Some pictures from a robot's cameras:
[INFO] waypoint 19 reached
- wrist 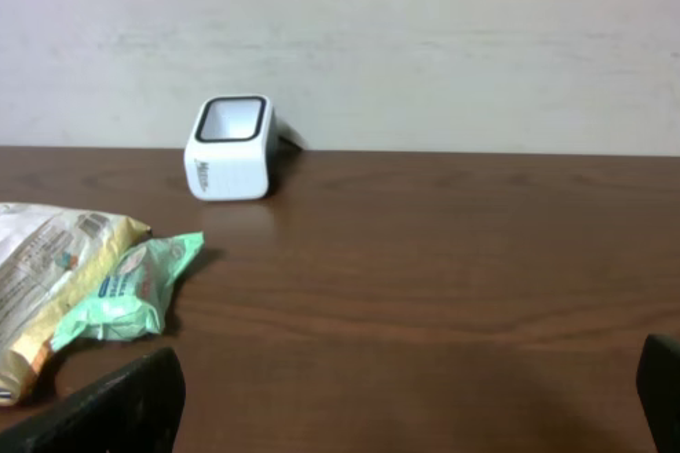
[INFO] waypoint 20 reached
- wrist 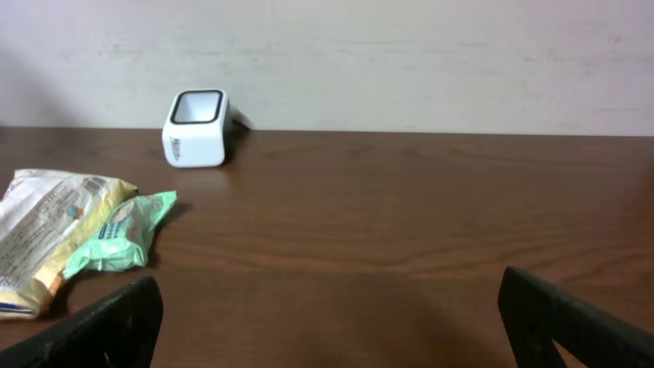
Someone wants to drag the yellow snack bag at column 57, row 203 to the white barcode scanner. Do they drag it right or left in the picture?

right

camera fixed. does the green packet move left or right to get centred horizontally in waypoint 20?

right

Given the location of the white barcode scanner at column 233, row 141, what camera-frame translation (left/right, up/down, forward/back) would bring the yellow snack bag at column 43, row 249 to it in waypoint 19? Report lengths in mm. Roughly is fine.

86 to the right, 107 up and 149 forward

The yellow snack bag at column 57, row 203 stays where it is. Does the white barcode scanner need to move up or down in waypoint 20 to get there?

down

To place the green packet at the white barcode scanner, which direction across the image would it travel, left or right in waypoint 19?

right

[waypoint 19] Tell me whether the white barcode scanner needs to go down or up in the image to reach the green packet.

down

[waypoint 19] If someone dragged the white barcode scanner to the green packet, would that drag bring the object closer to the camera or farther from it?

closer

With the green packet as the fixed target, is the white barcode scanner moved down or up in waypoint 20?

down

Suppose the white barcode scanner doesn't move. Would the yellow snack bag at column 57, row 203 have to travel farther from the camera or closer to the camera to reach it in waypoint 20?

farther

